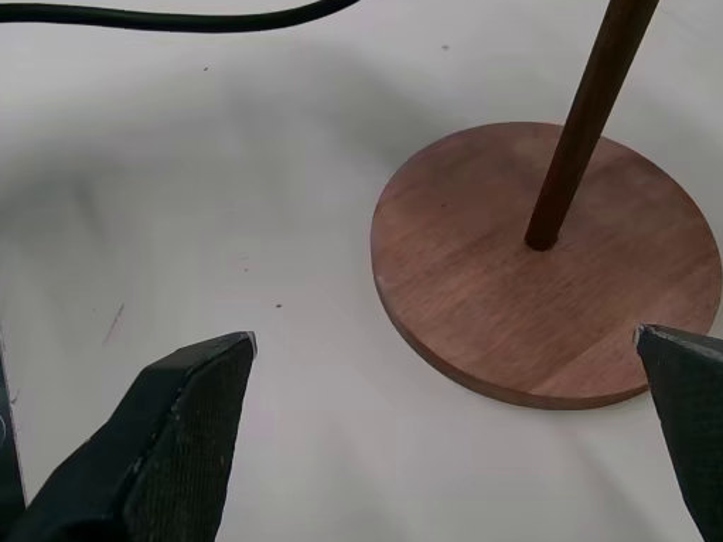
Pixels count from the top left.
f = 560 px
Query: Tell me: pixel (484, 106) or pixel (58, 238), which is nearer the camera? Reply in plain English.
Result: The nearer one is pixel (58, 238).
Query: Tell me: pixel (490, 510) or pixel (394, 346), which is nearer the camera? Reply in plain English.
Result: The nearer one is pixel (490, 510).
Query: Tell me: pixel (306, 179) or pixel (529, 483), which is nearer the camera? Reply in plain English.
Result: The nearer one is pixel (529, 483).
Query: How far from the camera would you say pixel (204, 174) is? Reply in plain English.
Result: It's about 0.27 m away.
